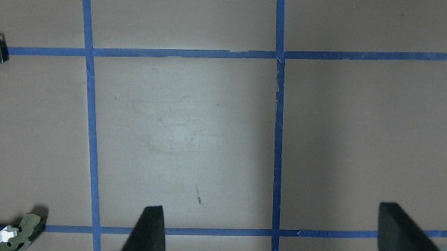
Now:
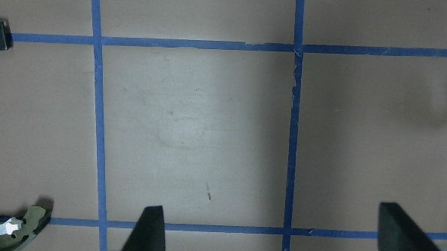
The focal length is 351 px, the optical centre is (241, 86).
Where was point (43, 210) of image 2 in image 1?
[38, 217]
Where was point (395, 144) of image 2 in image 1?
[376, 144]
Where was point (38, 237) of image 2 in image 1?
[34, 245]
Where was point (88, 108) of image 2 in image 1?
[81, 117]
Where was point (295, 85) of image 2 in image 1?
[278, 90]
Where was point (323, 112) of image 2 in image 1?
[306, 115]
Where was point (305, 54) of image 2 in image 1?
[287, 60]
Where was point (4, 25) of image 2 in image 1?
[1, 39]
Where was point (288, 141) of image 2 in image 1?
[274, 144]
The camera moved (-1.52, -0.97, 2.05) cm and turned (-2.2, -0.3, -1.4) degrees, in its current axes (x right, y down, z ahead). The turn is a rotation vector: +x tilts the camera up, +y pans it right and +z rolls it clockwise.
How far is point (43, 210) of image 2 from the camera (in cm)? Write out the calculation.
In image 1: (38, 217)
Lens distortion: small
With the camera's turn undone = (38, 217) rotated by (2.2, 0.3, 1.4) degrees = (40, 197)
Disparity in y = 197 − 210 = -13 px
Pixels from centre = 197 − 86 = 111 px
Depth = (focal length × move down − pixels from centre × move ahead) ÷ disparity = (351 × (-0.97) − 111 × 2.05) ÷ (-13) = (-340.47 − 227.55) ÷ (-13) = -568.02 ÷ (-13) = 43.7 cm
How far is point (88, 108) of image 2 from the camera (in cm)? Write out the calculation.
In image 1: (81, 117)
Lens distortion: small
With the camera's turn undone = (81, 117) rotated by (2.2, 0.3, 1.4) degrees = (83, 100)
Disparity in y = 100 − 108 = -8 px, too small to triangulate
Depth ≈ 43.3 cm
